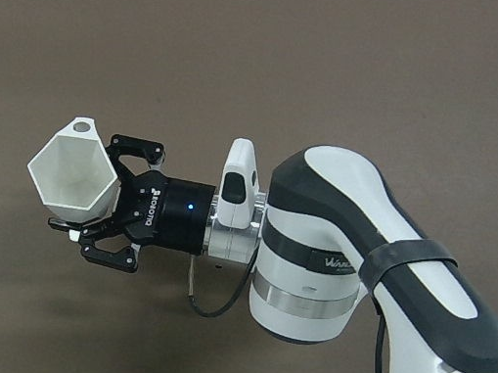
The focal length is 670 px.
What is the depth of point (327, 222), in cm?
53.6
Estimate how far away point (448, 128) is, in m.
0.875
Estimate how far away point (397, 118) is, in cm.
87.2
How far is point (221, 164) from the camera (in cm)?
86.6
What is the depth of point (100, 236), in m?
0.735
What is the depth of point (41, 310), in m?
0.848
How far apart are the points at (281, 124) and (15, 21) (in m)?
0.377
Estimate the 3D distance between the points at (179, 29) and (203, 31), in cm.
3.3
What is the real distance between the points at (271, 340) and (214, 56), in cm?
37.9
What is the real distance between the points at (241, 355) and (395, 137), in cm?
35.1
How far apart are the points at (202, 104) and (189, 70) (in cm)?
4.8
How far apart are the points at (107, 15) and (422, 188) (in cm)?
47.0
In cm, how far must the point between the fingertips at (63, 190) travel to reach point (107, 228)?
7.4
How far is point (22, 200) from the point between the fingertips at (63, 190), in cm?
13.3
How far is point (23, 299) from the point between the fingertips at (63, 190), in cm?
17.6
